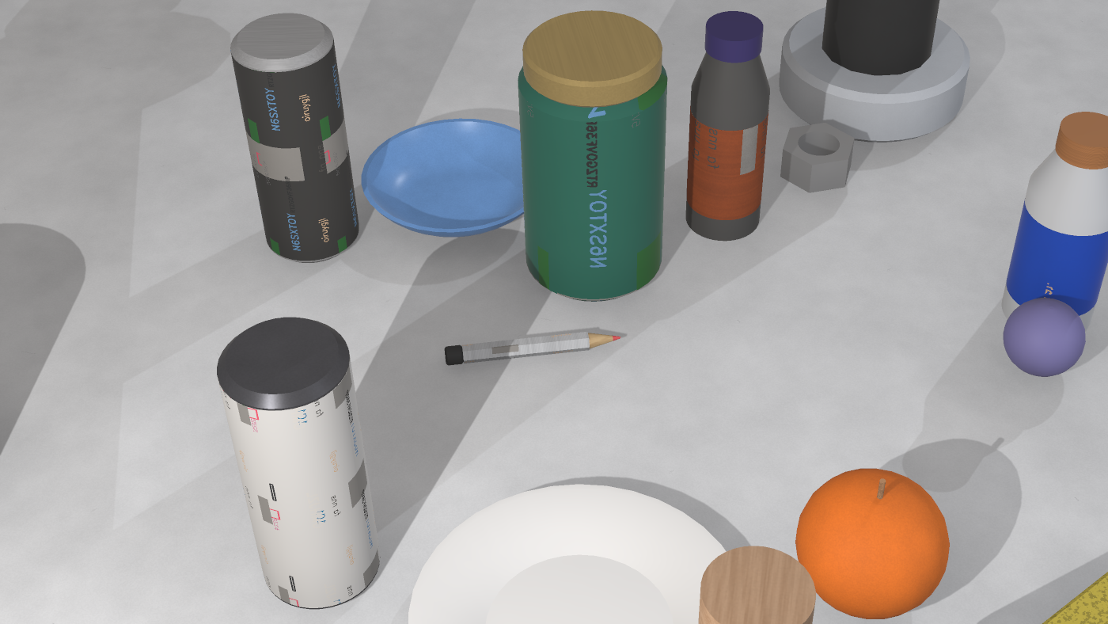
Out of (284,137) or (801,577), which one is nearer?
(801,577)

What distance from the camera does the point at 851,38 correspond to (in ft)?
3.040

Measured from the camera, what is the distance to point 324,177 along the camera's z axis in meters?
0.831

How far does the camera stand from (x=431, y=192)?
91.0 centimetres

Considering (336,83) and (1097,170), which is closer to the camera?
(1097,170)

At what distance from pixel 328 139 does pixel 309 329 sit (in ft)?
0.707

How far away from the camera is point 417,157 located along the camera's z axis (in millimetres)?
926

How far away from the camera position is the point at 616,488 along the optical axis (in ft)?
2.355

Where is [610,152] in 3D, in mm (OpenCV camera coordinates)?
(28, -79, 767)

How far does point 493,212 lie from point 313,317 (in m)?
0.126

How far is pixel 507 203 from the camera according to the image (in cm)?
89.9

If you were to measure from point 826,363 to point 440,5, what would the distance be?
42.6 cm

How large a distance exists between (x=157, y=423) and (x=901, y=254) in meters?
0.412

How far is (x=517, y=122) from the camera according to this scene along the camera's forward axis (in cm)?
96.8

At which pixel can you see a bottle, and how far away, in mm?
(1064,222), 760 mm

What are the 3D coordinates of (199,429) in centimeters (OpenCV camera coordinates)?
(-17.8, 5.9, 77.5)

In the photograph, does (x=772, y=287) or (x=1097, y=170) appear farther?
(x=772, y=287)

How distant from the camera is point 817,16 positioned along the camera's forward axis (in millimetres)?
987
